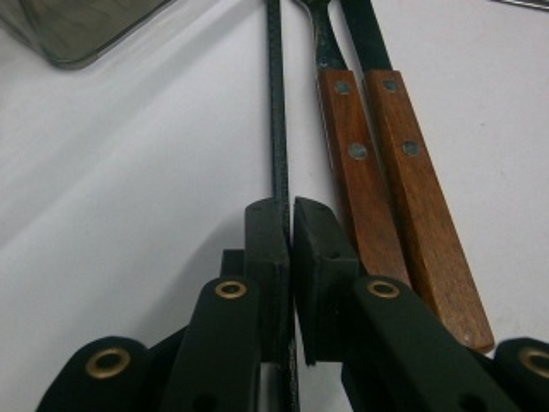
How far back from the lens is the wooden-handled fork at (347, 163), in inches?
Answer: The camera is 4.6in from the wooden-handled fork at (347, 163).
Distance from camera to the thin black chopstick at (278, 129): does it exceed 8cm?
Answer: yes
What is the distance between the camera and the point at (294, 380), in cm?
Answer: Estimated at 8.3cm.
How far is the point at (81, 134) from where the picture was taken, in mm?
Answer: 123mm or so.
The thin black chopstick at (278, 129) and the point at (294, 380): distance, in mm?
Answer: Approximately 81mm.
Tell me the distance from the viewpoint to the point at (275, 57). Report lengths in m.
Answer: Looks like 0.146m.
